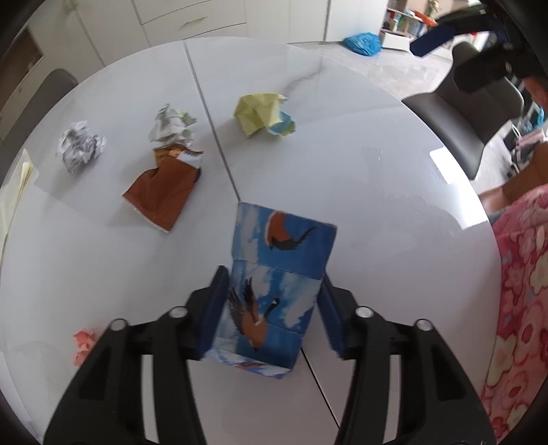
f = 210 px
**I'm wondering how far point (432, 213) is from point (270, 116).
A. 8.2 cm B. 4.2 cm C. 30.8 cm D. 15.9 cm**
D.

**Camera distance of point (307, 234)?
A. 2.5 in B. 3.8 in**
B.

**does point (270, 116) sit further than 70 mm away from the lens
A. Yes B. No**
A.

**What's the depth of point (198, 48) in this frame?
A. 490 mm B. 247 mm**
B.

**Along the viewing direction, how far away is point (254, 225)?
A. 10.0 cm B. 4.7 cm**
A.

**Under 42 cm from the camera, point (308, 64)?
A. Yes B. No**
A.

